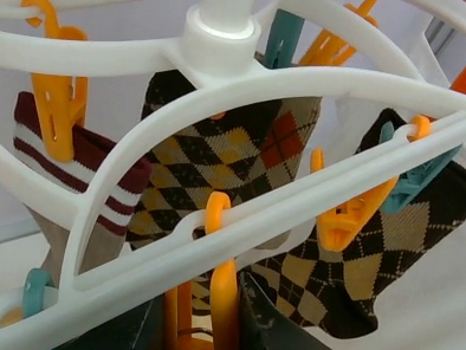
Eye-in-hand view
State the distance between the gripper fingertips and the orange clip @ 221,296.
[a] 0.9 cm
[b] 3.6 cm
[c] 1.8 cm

[b]

